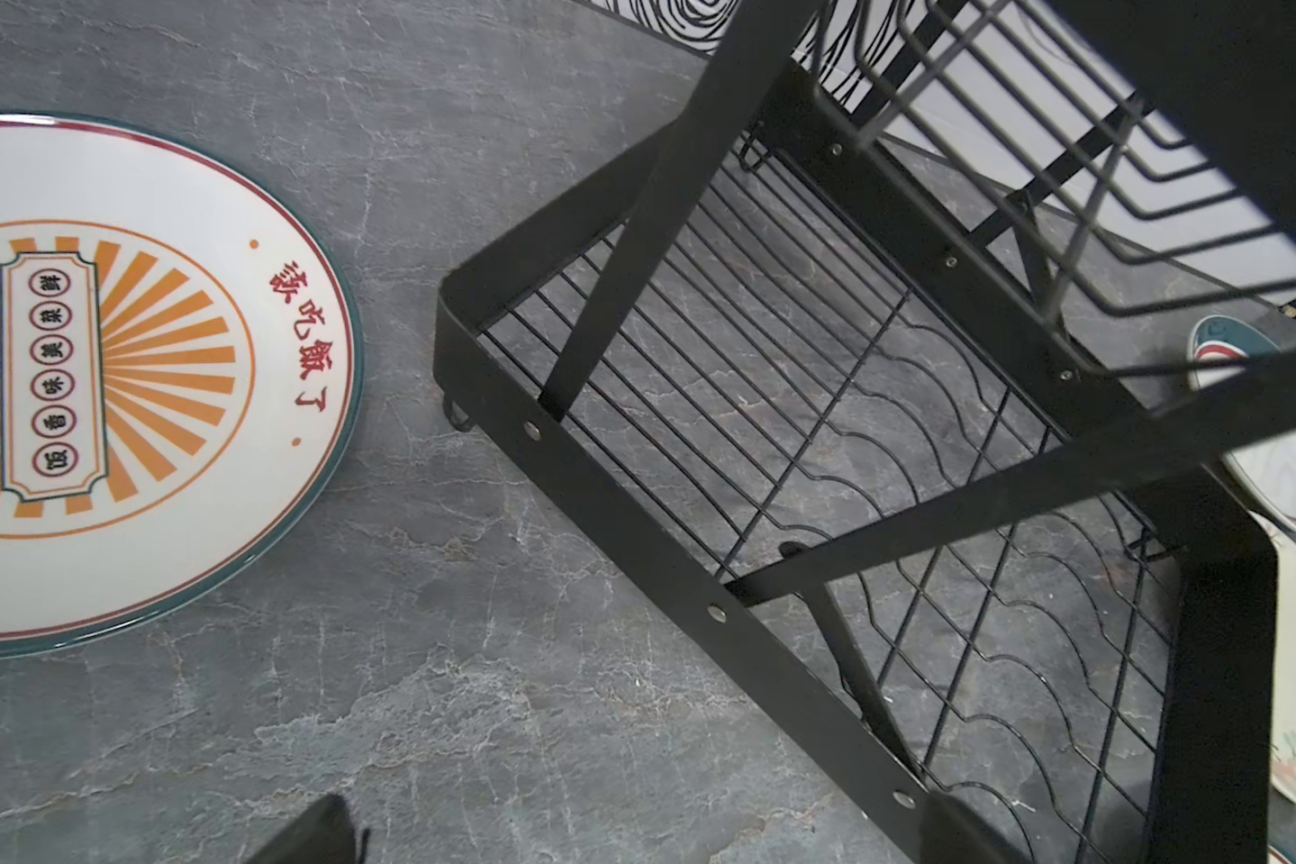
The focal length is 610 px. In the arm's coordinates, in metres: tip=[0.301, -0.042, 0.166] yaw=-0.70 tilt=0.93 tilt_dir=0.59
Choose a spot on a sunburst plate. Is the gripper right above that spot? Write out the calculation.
Sunburst plate: at (53, 377)
Spot straight below the gripper: (490, 788)
Offset right in the image ≈ -0.174 m
Offset up in the image ≈ 0.134 m
Image right, in the arm's axes = (cos(yaw), sin(yaw)) = (cos(-0.70), sin(-0.70)) = (0.765, -0.644)
Image up, in the arm's axes = (-sin(yaw), cos(yaw)) = (0.644, 0.765)
Move = offset right × image right + offset up × image up = -0.174 × (0.765, -0.644) + 0.134 × (0.644, 0.765) = (-0.047, 0.215) m
Goal = tip + move = (0.301, -0.042) + (-0.047, 0.215) = (0.254, 0.173) m
Length of the move = √((-0.047)² + 0.215²) = 0.220 m
Lined up (within 0.02 m)? 0.220 ≥ 0.02, so no
